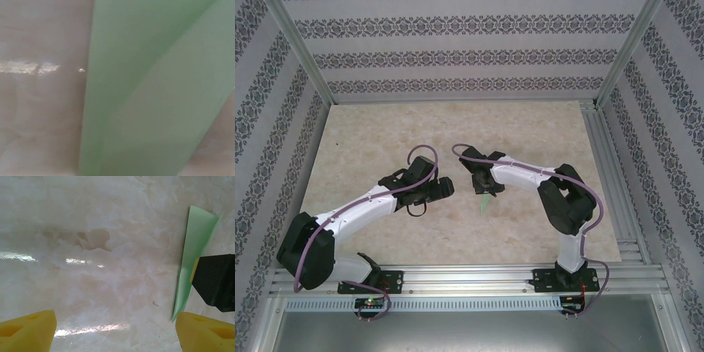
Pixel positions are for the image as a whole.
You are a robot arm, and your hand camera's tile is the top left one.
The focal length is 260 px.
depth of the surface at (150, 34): 10.8 centimeters
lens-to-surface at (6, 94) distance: 11.0 centimeters
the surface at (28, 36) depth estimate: 10.8 centimeters
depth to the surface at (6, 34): 10.7 centimeters
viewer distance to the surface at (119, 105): 11.2 centimeters
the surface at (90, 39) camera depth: 10.9 centimeters
